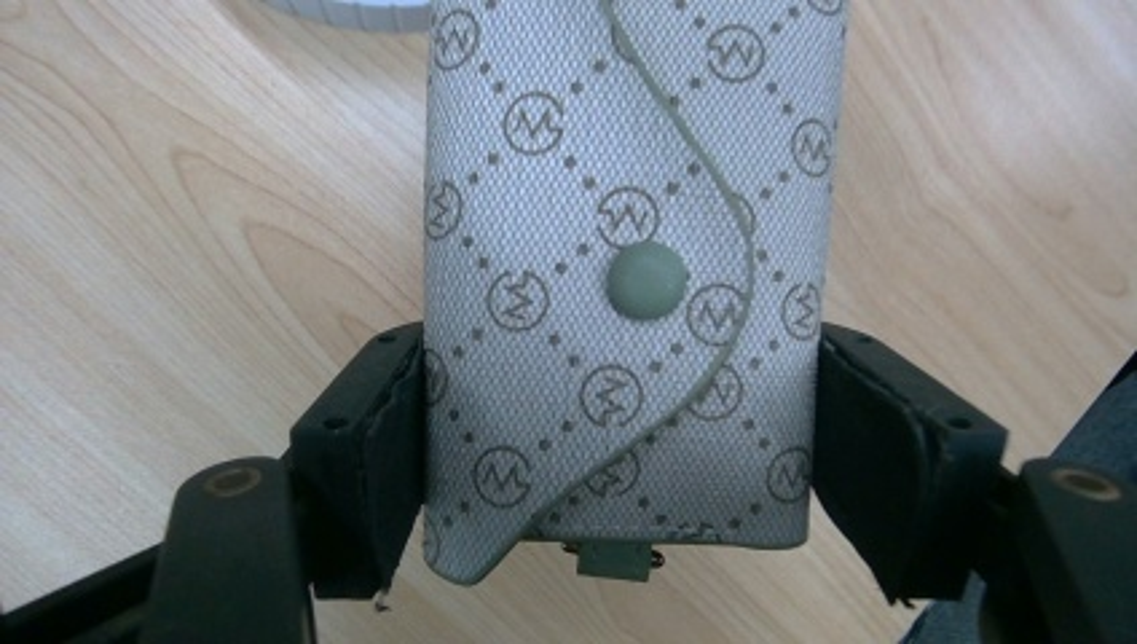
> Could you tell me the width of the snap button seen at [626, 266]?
My estimate is 11 millimeters.
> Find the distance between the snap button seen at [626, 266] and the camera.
That's 78 millimeters.
